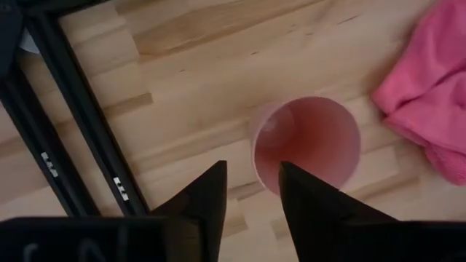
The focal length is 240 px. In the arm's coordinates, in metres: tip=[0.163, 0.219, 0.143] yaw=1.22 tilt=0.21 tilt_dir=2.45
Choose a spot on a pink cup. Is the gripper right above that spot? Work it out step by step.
Pink cup: at (304, 131)
Spot straight below the gripper: (234, 129)
Error right in the image: about 0.066 m
Error up in the image: about 0.003 m
Image right, in the arm's axes = (cos(yaw), sin(yaw)) = (cos(1.22), sin(1.22)) = (0.344, 0.939)
Image up, in the arm's axes = (-sin(yaw), cos(yaw)) = (-0.939, 0.344)
Move = error right * image right + error up * image up = 0.066 * (0.344, 0.939) + 0.003 * (-0.939, 0.344) = (0.020, 0.063) m
New position = tip + move = (0.163, 0.219) + (0.020, 0.063) = (0.183, 0.282) m
Distance to move = sqrt(0.020^2 + 0.063^2) = 0.066 m
Lined up (within 0.02 m)? 0.066 >= 0.02, so no
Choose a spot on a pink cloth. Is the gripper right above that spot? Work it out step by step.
Pink cloth: at (419, 97)
Spot straight below the gripper: (234, 129)
Error right in the image: about 0.203 m
Error up in the image: about 0.037 m
Image right, in the arm's axes = (cos(yaw), sin(yaw)) = (cos(1.22), sin(1.22)) = (0.344, 0.939)
Image up, in the arm's axes = (-sin(yaw), cos(yaw)) = (-0.939, 0.344)
Move = error right * image right + error up * image up = 0.203 * (0.344, 0.939) + 0.037 * (-0.939, 0.344) = (0.035, 0.203) m
New position = tip + move = (0.163, 0.219) + (0.035, 0.203) = (0.198, 0.422) m
Distance to move = sqrt(0.035^2 + 0.203^2) = 0.206 m
Lined up (within 0.02 m)? 0.206 >= 0.02, so no
